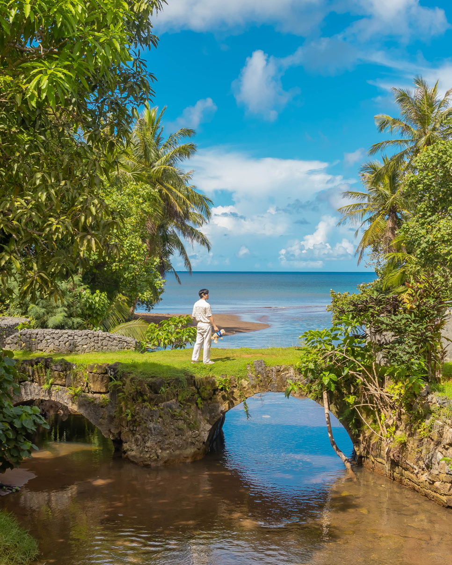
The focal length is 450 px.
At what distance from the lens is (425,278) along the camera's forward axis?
9469mm

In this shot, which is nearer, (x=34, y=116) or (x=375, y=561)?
(x=34, y=116)

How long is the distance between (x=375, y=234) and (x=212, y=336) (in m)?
17.0

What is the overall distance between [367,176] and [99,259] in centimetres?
1691

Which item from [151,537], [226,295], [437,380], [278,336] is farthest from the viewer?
[226,295]

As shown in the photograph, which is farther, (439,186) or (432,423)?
(439,186)

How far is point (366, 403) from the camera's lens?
970 cm

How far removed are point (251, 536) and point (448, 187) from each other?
11.9 meters

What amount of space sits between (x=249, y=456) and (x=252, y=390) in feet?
6.89

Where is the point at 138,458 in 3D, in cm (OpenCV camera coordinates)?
(-206, 416, 1058)

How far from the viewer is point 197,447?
428 inches

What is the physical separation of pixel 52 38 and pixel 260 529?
8.35 metres

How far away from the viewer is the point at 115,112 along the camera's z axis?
6242mm

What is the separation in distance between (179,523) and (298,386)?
413 cm

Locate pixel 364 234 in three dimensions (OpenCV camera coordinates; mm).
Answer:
(7742, -2702, 25000)

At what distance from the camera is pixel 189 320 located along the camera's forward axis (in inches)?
566

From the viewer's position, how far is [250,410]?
16219 mm

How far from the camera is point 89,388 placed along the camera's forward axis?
11.0 meters

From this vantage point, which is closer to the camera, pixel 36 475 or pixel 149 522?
pixel 149 522

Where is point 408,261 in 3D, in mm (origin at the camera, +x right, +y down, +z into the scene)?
(8123, -949, 19969)

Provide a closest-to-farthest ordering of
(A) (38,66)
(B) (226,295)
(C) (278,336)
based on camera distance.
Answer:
(A) (38,66), (C) (278,336), (B) (226,295)

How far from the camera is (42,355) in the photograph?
1270 centimetres

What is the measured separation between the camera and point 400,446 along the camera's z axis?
9516mm
